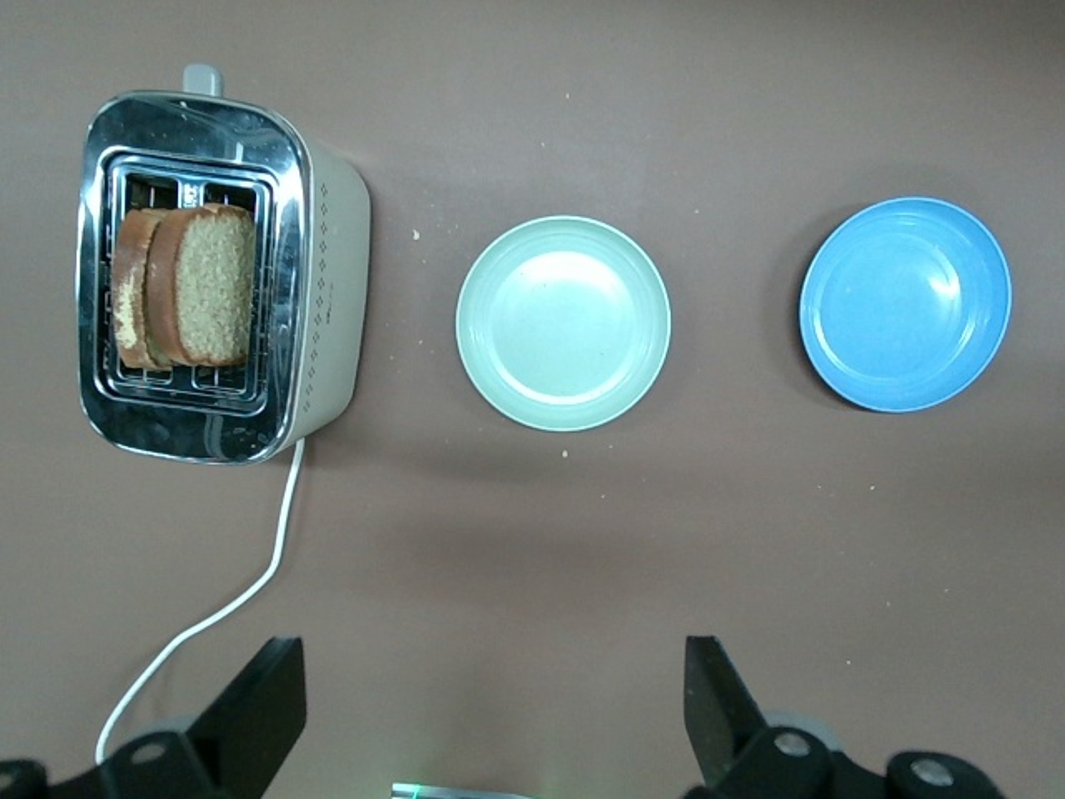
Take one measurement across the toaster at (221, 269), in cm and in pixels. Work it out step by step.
Physical size ≈ 24.5 cm
Edges: (212, 461), (230, 100)
Size in pixels = √((230 - 212)² + (461 - 100)²) = 361 px
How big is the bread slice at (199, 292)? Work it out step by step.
Physical size ≈ 10.3 cm
Edges: (196, 365), (203, 205)
Size in pixels = √((203 - 196)² + (365 - 205)²) = 160 px
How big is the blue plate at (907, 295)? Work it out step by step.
Physical size ≈ 19.6 cm
Edges: (906, 198), (906, 410)
Size in pixels = 410 - 198 = 212 px
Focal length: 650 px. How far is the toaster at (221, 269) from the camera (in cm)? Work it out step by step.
Distance from the camera = focal length × physical size / size in pixels = 650 × 24.5 / 361 = 44.1 cm
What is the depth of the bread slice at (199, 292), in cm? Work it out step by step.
Distance from the camera = focal length × physical size / size in pixels = 650 × 10.3 / 160 = 41.8 cm
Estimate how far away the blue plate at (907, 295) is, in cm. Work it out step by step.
Distance from the camera = focal length × physical size / size in pixels = 650 × 19.6 / 212 = 60.1 cm
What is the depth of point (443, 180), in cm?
59.9
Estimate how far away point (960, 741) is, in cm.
69.6
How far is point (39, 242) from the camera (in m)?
0.609
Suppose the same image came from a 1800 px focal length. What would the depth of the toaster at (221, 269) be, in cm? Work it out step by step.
Distance from the camera = focal length × physical size / size in pixels = 1800 × 24.5 / 361 = 122.2 cm
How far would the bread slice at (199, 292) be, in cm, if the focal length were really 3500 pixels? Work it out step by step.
Distance from the camera = focal length × physical size / size in pixels = 3500 × 10.3 / 160 = 225.3 cm
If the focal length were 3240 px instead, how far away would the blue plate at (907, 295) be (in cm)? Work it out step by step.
Distance from the camera = focal length × physical size / size in pixels = 3240 × 19.6 / 212 = 299.5 cm
